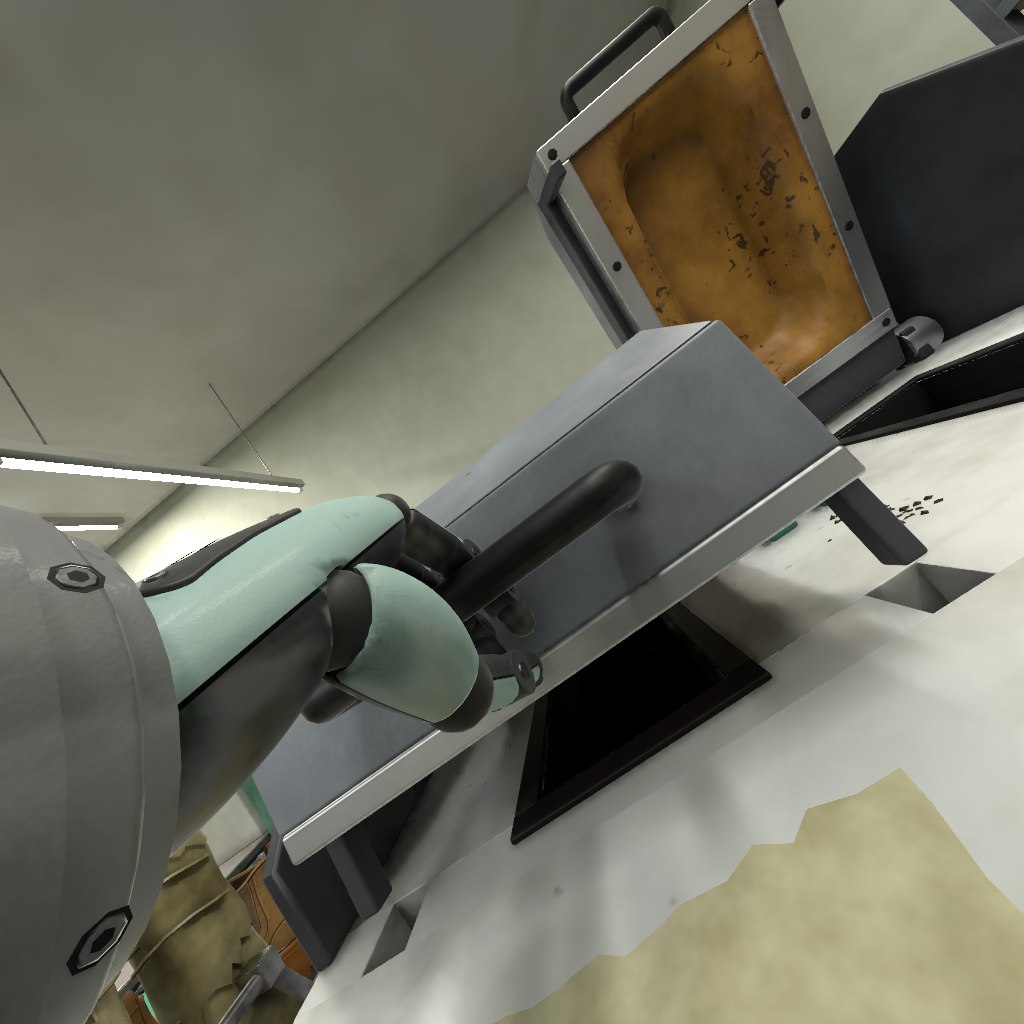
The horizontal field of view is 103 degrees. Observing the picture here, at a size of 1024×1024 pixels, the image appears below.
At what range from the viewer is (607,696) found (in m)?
0.443

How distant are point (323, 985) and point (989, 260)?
908 millimetres

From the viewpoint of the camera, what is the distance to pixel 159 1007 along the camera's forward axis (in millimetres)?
359

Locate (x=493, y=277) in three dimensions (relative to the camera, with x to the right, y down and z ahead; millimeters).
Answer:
(-109, -1376, 2372)

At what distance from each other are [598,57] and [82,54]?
57.53 inches

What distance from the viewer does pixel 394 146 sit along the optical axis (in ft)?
5.577

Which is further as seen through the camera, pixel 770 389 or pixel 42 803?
pixel 770 389

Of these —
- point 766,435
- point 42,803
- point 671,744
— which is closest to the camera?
point 42,803

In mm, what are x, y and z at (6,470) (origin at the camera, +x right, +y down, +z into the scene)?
(-2288, -188, 1829)

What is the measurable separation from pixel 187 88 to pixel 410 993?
78.72 inches

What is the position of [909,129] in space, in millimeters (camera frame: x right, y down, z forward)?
(459, -442, 467)

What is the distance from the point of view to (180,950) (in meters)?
0.359

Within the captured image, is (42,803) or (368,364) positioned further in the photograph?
(368,364)

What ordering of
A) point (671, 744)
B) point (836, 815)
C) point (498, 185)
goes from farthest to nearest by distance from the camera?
point (498, 185) → point (671, 744) → point (836, 815)

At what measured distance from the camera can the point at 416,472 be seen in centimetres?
242.7

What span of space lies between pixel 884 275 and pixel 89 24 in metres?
1.856

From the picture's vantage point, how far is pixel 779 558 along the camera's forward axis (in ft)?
1.017

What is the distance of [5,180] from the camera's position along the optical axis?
1.124 meters

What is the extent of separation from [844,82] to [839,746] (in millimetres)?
2564

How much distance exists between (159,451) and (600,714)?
9.386 feet

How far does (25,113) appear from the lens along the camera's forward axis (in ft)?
3.451

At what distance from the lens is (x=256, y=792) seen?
1433 mm

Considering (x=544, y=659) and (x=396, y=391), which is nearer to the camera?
(x=544, y=659)
